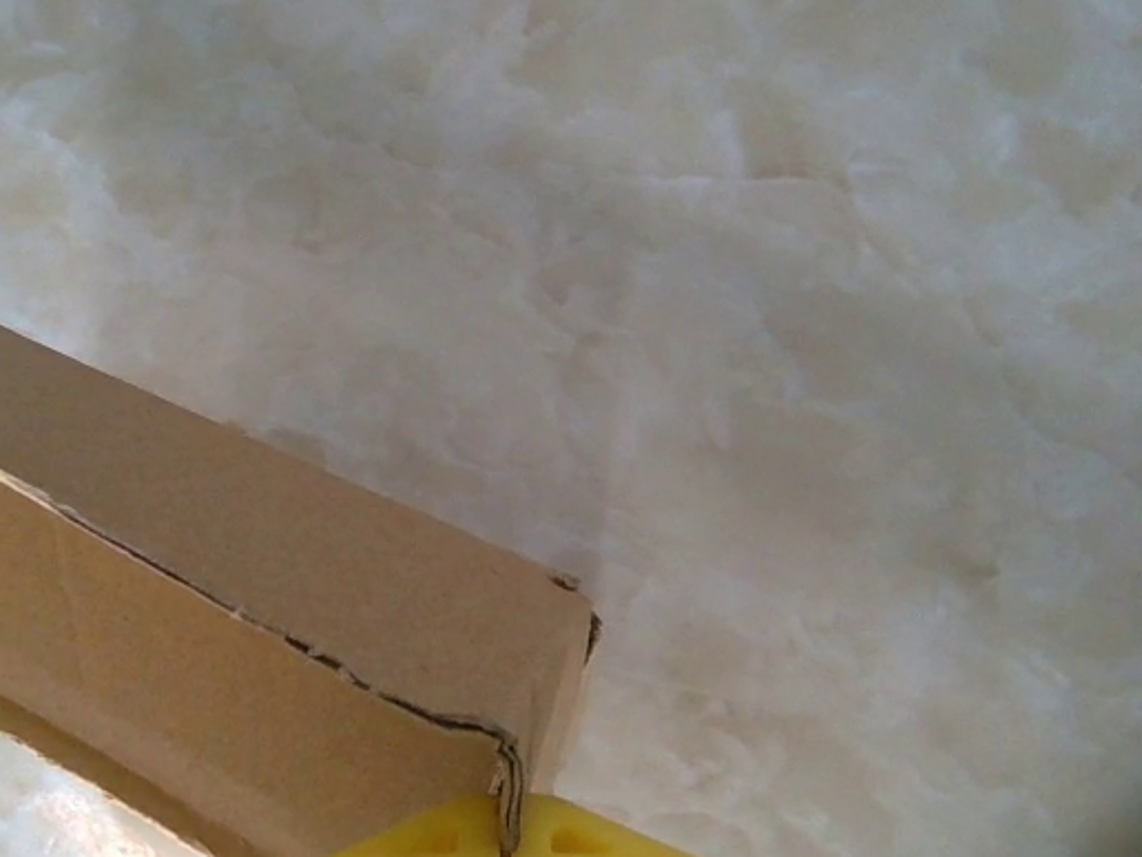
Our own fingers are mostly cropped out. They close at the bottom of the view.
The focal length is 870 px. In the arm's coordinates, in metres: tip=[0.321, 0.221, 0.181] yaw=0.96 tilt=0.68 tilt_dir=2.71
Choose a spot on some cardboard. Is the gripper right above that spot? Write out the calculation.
Cardboard: pixel (430, 683)
Spot straight below the gripper: (575, 754)
Gap right in the picture ≈ -0.003 m
Gap up in the picture ≈ 0.017 m
Picture right, in the arm's axes = (cos(yaw), sin(yaw)) = (cos(0.96), sin(0.96)) = (0.574, 0.819)
Picture up, in the arm's axes = (-sin(yaw), cos(yaw)) = (-0.819, 0.574)
Move = gap right × picture right + gap up × picture up = -0.003 × (0.574, 0.819) + 0.017 × (-0.819, 0.574) = (-0.016, 0.007) m
New position = tip + move = (0.321, 0.221) + (-0.016, 0.007) = (0.305, 0.228) m
Distance to move = √((-0.016)² + 0.007²) = 0.017 m
Lined up (within 0.02 m)? 0.017 < 0.02, so yes
